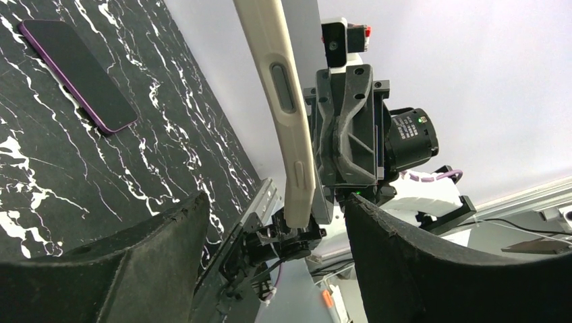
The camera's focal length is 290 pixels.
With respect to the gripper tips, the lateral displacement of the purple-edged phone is 24 cm to the left.
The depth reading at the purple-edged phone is 35 cm.
